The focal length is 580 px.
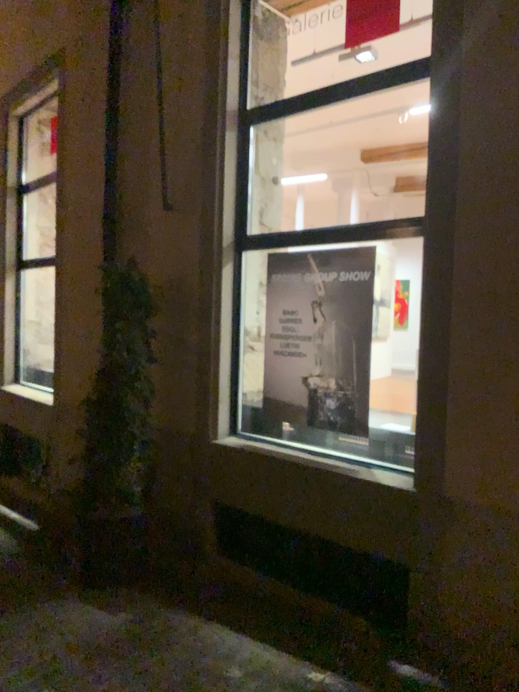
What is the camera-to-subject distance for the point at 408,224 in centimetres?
330

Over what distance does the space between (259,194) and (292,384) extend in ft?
4.96

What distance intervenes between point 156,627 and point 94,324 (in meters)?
2.48

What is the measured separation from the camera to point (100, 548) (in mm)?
3863

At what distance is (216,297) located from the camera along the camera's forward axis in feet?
13.0

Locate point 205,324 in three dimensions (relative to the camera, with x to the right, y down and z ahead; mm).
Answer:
(-368, -98, 4039)

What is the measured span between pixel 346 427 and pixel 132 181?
2589mm

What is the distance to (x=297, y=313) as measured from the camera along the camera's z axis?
12.4 feet

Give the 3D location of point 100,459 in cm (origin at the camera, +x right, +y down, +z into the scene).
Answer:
(-107, 82, 392)

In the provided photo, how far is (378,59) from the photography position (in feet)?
12.2

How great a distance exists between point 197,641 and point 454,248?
2422 millimetres

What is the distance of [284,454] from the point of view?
3.57m

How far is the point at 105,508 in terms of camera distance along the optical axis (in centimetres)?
385

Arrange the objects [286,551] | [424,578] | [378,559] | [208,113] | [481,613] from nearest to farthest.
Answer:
[481,613], [424,578], [378,559], [286,551], [208,113]

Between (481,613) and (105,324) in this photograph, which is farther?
(105,324)

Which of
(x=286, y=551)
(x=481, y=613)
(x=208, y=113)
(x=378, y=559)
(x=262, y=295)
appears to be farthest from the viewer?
(x=262, y=295)

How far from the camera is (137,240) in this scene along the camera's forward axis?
14.8ft

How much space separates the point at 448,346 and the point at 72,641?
251 cm

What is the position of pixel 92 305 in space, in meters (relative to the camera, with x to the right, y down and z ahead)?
(-1.40, -0.28, 4.89)

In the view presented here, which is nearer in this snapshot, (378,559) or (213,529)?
(378,559)

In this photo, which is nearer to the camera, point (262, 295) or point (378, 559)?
point (378, 559)

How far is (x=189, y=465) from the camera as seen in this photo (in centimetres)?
414

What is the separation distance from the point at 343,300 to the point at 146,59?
8.55 ft
